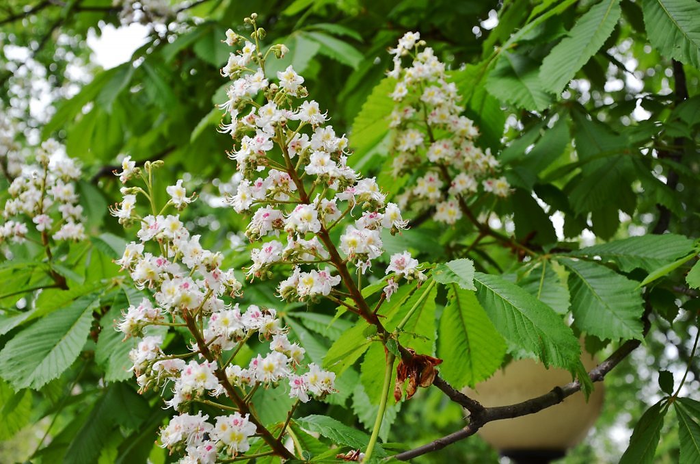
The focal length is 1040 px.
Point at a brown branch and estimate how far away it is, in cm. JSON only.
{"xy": [513, 409], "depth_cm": 72.7}
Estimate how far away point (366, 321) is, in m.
0.683
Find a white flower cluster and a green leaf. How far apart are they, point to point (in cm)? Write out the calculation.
White flower cluster: pixel (297, 178), depth ≈ 66.5 cm
Green leaf: pixel (640, 252), depth ≈ 85.9 cm
Offset in the image plane ≈ 27.8 cm
Depth offset = 85.9 - 66.5 = 19.4 cm
Straight-line distance = √(offset in the image plane² + depth offset²) = √(27.8² + 19.4²) = 33.9 cm
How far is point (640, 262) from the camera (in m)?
0.847
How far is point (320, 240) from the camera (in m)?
0.677
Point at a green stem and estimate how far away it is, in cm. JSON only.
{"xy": [61, 407], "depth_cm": 96.9}
